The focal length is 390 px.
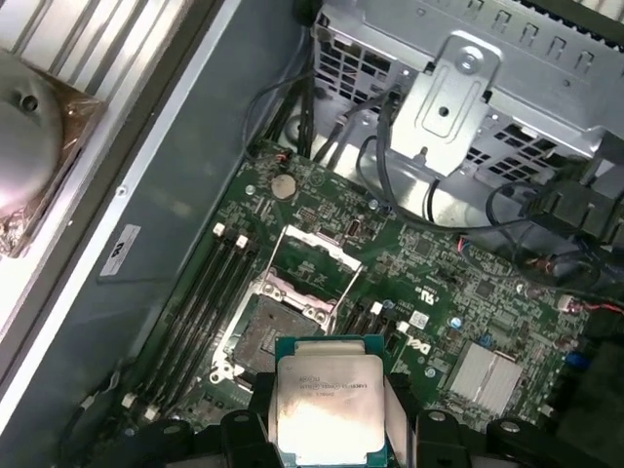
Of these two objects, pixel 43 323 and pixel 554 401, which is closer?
pixel 43 323

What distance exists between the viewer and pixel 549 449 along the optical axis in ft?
0.315

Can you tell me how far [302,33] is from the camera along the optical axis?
0.307m

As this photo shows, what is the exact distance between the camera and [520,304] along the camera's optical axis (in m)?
0.307

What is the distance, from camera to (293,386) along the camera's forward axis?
15.4cm

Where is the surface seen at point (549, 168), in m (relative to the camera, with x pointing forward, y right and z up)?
(0.270, 0.169, 0.050)

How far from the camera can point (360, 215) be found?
302mm

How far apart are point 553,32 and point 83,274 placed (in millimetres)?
296

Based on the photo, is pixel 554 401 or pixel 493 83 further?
pixel 554 401

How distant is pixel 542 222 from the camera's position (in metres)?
0.258

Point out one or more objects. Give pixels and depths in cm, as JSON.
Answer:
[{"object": "motherboard", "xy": [458, 283], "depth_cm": 30.9}, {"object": "cpu", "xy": [328, 404], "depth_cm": 15.3}]

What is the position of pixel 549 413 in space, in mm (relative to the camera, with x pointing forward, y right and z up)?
(296, 186, -136)

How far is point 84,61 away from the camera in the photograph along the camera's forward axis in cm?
35.3

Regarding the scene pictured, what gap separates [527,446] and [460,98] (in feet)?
0.654

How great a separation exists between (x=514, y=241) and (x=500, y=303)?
0.051m

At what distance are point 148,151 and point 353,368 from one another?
126 mm

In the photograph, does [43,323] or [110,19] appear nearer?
[43,323]

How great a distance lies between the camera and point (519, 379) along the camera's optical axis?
30.3cm
